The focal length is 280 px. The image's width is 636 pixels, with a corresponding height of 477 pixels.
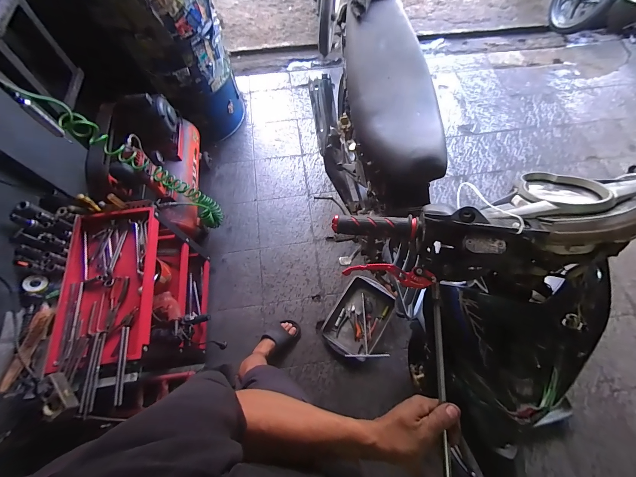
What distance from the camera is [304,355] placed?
1264 mm

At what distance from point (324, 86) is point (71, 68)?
97.7 centimetres

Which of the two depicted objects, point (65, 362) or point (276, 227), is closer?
point (65, 362)

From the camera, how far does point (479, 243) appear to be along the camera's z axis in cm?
38.5

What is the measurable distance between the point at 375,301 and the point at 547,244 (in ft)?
3.29

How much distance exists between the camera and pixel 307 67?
6.950ft

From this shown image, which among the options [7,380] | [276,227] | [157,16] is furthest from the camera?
[276,227]

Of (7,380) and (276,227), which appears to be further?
(276,227)

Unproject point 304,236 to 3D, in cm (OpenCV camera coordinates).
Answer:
(-7.5, -1.0, 149.9)

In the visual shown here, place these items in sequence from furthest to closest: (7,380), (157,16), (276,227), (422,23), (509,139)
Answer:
1. (422,23)
2. (509,139)
3. (276,227)
4. (157,16)
5. (7,380)

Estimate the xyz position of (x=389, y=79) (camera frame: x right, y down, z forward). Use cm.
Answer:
(22.5, -50.3, 88.5)

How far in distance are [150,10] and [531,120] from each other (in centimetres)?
214.3

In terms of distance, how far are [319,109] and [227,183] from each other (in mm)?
704

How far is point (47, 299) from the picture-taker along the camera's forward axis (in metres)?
0.83

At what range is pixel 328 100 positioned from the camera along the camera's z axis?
4.140ft

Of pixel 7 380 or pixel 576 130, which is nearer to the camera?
pixel 7 380

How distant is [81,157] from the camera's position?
1.04m

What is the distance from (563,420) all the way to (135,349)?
1.61 metres

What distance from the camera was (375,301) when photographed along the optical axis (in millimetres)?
1345

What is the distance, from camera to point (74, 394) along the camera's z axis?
71.7 cm

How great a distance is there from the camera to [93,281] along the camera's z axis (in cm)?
88.8

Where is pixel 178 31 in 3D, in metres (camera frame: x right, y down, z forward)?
(-0.589, -0.873, 1.179)

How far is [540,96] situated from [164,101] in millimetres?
2287
